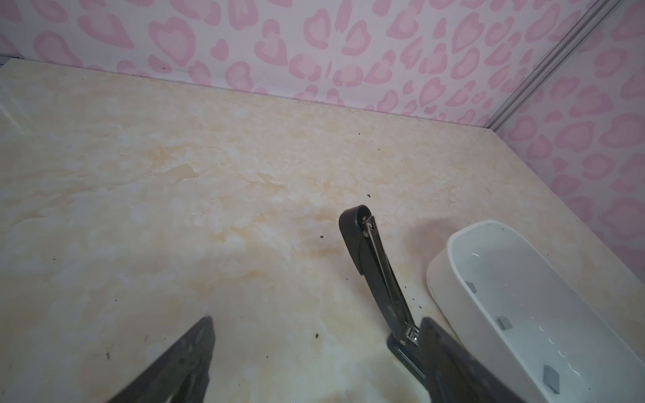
how much further forward from the jaw tips to the black stapler seen at column 377, row 265
Measure in centimetres. Number only. 10.3
am i left of the black stapler seen at column 377, row 265 yes
